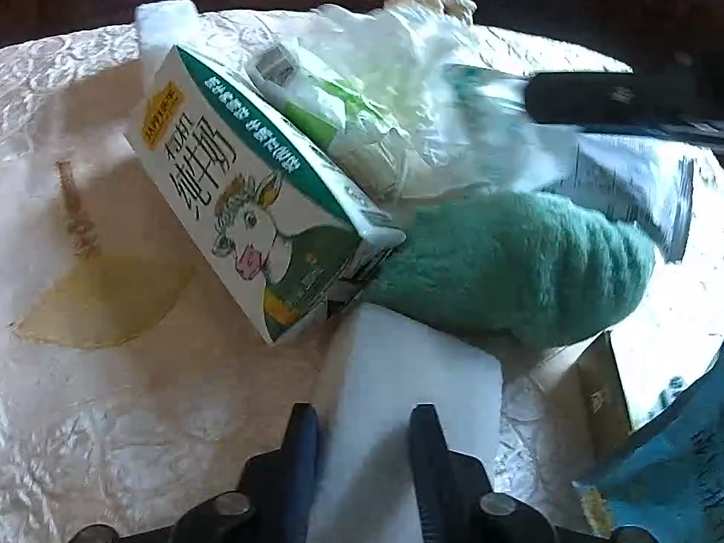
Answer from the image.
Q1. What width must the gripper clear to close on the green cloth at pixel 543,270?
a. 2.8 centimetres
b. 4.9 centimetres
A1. b

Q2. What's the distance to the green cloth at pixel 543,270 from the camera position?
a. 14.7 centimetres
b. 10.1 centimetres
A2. a

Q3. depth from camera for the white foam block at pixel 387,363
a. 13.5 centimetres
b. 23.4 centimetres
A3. a

